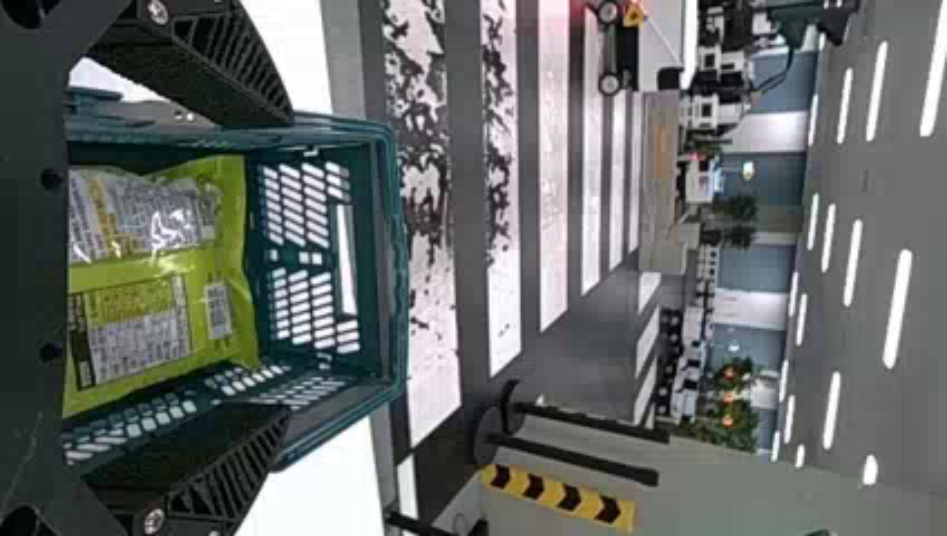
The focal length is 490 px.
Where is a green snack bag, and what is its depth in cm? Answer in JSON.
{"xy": [161, 320], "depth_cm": 31.0}
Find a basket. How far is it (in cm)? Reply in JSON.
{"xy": [327, 251], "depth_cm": 38.7}
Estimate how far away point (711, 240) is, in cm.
1326.0
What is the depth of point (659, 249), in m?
6.322
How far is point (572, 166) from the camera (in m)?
3.587
